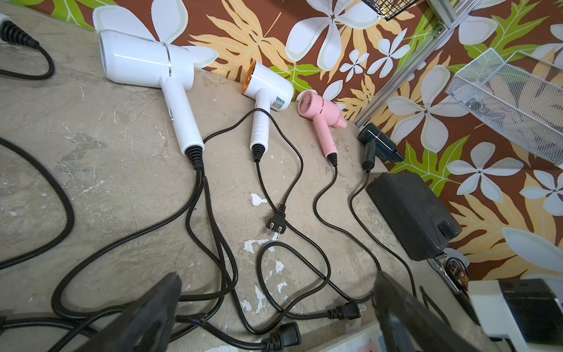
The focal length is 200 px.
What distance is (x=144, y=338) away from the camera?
0.076 metres

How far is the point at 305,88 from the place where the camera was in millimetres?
647

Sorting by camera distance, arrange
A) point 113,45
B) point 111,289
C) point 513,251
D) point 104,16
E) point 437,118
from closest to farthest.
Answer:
point 111,289
point 113,45
point 104,16
point 513,251
point 437,118

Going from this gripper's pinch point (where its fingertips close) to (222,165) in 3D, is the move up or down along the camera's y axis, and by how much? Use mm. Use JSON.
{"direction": "up", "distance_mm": 62}

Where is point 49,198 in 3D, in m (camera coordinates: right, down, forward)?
(-0.219, 0.023, 0.187)

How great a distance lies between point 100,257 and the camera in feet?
0.596

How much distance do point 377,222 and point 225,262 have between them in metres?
0.364

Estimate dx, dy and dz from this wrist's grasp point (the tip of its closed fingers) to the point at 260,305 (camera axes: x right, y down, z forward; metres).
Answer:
(-0.022, 0.093, 0.133)

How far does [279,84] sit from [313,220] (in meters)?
0.303

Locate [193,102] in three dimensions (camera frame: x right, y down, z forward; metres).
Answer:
(-0.162, -0.125, 0.373)

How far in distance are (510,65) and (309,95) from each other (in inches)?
20.40

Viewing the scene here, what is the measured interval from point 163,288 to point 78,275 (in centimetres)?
15.5

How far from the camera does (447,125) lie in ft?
2.005

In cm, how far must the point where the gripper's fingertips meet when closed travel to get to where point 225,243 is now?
13.2

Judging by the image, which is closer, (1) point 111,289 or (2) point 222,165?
(1) point 111,289

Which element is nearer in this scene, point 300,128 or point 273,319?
point 273,319

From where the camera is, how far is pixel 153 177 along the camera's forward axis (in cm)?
25.1

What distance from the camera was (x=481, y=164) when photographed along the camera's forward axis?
0.545m

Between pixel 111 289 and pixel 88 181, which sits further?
pixel 88 181

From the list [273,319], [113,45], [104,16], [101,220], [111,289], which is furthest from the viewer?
[104,16]

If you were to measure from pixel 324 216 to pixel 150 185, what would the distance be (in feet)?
0.931

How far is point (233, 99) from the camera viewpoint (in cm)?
44.9

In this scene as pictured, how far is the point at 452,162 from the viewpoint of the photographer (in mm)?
598

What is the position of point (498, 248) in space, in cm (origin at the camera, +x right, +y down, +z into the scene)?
(57.1, 18.4, 51.2)

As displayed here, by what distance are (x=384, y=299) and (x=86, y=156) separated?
0.309 metres

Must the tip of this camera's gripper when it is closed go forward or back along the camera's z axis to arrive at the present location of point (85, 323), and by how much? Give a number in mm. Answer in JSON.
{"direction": "forward", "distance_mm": 55}

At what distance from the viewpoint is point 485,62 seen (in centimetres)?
49.2
